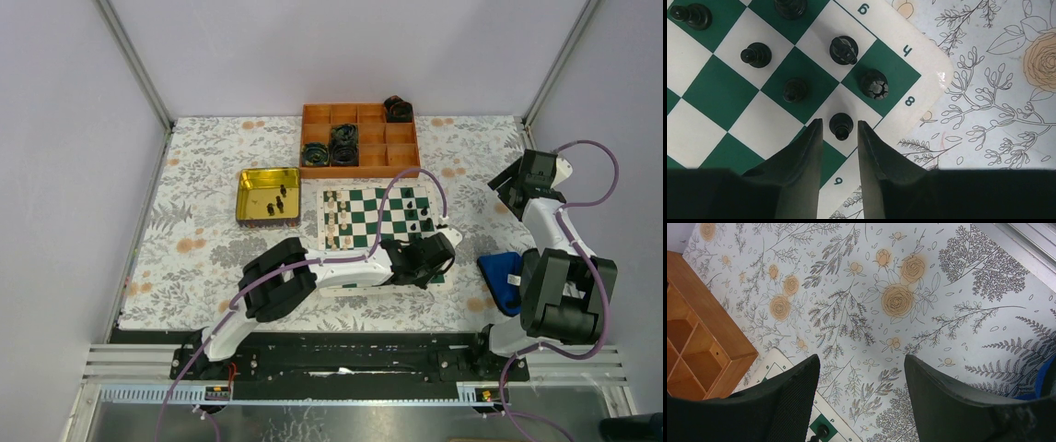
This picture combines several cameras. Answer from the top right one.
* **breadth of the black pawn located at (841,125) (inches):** 0.6
